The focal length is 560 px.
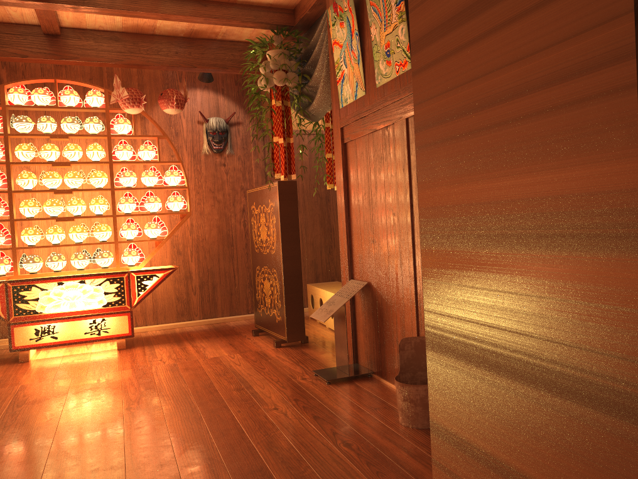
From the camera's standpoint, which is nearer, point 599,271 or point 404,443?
point 599,271

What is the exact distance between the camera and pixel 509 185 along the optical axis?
0.29m

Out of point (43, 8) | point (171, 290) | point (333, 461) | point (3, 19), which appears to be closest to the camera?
point (333, 461)

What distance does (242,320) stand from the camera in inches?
221

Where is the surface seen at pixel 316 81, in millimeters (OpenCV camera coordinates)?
(-14, -1134, 3994)

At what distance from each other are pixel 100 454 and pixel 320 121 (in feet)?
14.1

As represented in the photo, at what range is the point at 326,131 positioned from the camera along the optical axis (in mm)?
5107

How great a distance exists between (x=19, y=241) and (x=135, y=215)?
3.75ft

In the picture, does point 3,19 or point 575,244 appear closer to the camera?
point 575,244

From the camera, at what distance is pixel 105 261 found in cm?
470

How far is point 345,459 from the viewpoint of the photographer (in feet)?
7.04

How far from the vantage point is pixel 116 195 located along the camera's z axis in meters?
5.32

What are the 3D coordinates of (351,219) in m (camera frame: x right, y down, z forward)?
(0.21, -0.13, 3.43)

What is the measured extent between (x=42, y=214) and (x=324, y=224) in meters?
2.67

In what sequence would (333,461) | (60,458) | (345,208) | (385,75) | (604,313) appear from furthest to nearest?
(345,208)
(385,75)
(60,458)
(333,461)
(604,313)

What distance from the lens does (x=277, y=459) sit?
221cm

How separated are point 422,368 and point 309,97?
2.34m

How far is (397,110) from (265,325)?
2439 millimetres

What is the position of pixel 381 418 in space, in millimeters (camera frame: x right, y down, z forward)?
(290, 830, 2556)

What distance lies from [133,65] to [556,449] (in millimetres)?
4884

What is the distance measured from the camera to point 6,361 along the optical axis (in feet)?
14.5

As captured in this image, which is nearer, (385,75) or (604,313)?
(604,313)

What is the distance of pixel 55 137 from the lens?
180 inches
